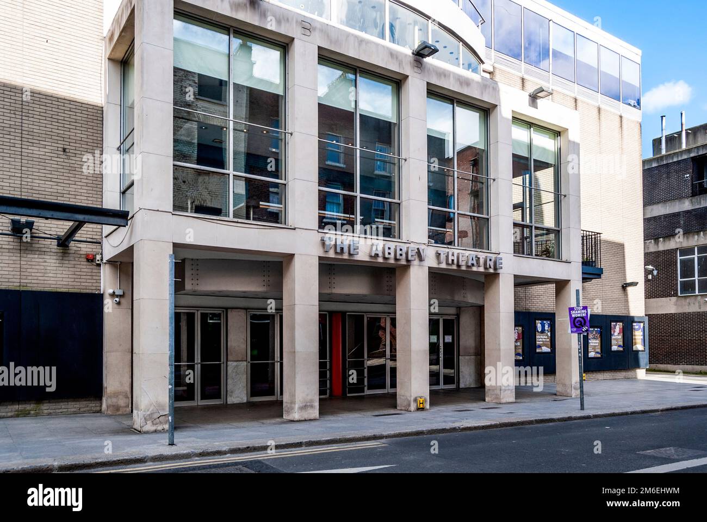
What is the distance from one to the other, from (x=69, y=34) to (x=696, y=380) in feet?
90.7

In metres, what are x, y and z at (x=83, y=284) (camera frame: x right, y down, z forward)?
(-6.47, 0.57, 15.31)

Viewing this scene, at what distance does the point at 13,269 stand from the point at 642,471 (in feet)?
43.5

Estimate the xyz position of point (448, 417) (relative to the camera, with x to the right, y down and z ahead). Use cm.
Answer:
(218, 359, 1467)

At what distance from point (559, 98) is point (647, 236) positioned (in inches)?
651

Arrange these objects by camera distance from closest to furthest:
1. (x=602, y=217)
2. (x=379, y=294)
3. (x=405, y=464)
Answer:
(x=405, y=464) → (x=379, y=294) → (x=602, y=217)

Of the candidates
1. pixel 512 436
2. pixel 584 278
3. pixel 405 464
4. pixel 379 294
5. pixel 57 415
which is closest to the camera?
pixel 405 464

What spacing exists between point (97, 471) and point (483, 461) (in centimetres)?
558

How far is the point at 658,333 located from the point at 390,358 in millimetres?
22242

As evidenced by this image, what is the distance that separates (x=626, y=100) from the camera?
28.9 m

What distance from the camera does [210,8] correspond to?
1370 cm

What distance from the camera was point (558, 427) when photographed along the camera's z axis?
541 inches

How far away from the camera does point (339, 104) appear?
16.1 metres

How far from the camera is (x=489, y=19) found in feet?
79.1

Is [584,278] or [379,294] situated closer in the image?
[379,294]

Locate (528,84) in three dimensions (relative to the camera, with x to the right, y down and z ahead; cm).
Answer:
(695, -702, 2531)

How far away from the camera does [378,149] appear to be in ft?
55.1

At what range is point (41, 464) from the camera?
891cm

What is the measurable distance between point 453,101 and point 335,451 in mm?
11376

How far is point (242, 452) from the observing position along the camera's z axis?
34.3 ft

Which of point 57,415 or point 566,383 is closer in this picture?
point 57,415

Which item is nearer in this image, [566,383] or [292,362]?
[292,362]

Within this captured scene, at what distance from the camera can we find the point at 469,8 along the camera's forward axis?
2136 cm
